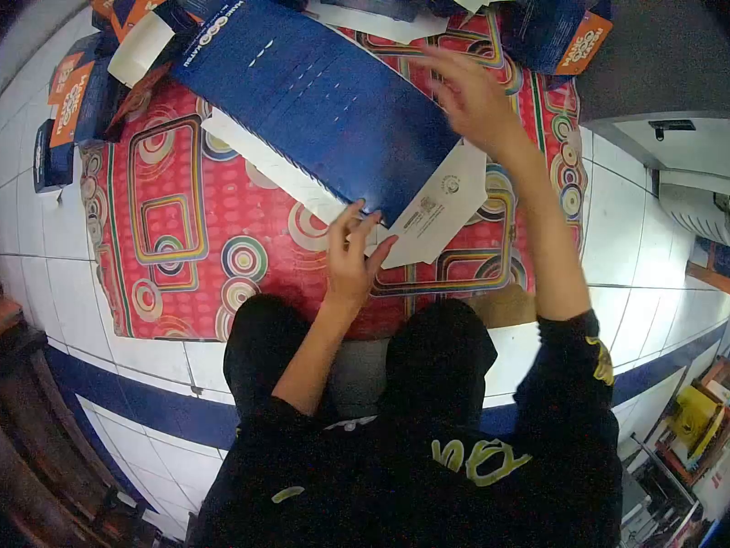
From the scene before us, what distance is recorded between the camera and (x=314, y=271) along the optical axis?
0.47 meters

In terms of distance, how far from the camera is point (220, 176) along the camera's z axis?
42.2 cm

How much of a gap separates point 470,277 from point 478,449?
34.9 centimetres

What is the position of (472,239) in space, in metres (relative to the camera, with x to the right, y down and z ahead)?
(0.197, -0.063, 0.486)

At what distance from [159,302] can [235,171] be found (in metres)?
0.31

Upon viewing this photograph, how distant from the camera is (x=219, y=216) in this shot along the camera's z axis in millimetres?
442

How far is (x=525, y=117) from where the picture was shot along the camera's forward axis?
423 mm

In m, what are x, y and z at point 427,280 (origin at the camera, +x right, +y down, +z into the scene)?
(0.112, 0.011, 0.500)

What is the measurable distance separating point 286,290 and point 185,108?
0.40m

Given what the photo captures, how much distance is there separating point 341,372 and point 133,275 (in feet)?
1.58

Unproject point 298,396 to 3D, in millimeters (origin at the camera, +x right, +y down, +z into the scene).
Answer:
(-91, 166, 349)

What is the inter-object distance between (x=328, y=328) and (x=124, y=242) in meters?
0.49

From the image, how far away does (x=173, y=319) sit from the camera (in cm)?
47.3

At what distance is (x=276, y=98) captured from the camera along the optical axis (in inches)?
11.46

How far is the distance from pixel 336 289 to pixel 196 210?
1.025ft

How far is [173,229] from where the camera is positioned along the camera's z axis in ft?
1.42

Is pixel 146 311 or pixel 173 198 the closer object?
pixel 173 198

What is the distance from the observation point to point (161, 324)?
0.47 metres

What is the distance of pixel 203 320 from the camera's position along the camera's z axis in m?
0.48
